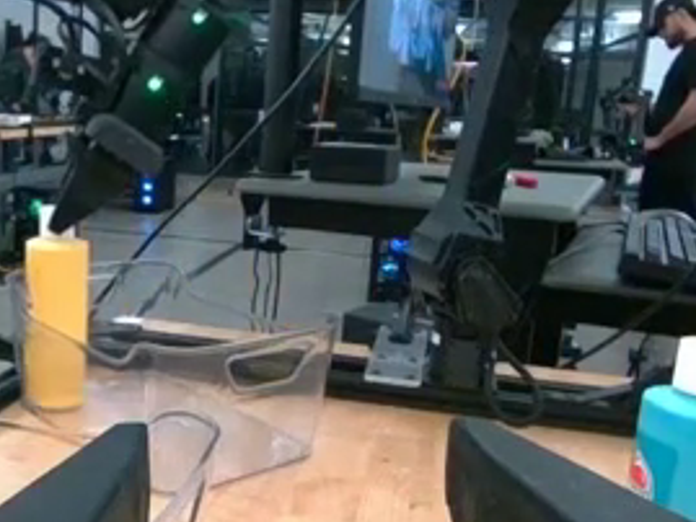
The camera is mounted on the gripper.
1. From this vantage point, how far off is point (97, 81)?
About 61.7 centimetres.
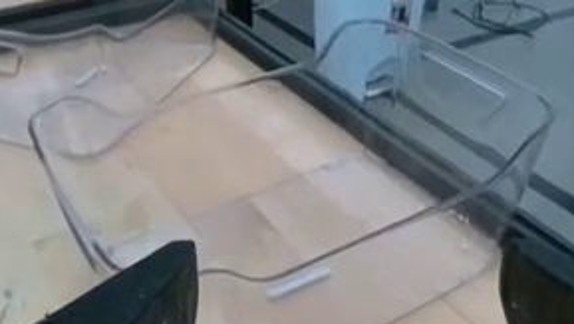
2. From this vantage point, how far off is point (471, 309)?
About 37.1 centimetres.
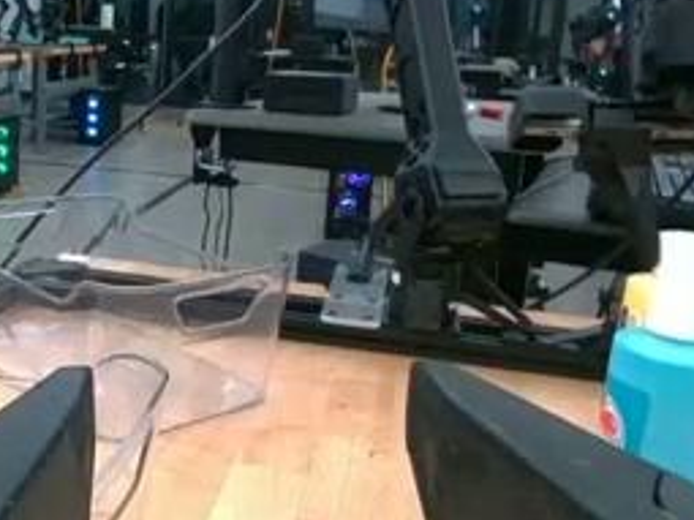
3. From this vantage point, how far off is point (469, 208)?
About 73.3 centimetres.
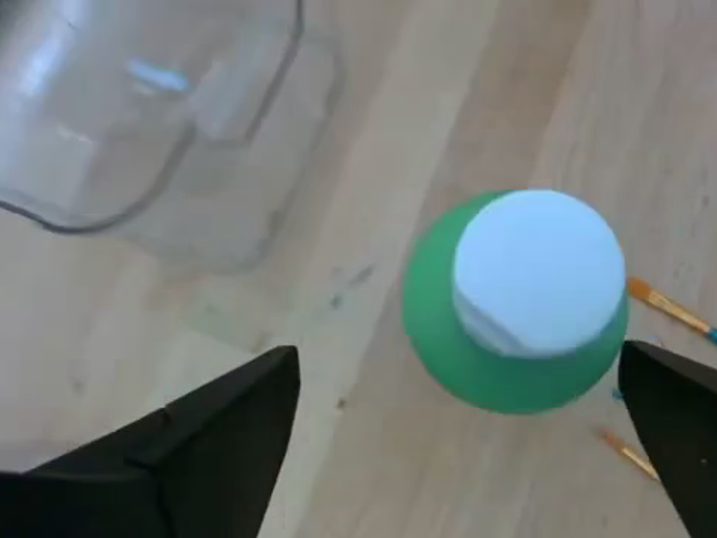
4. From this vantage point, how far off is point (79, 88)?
About 30.8 centimetres.
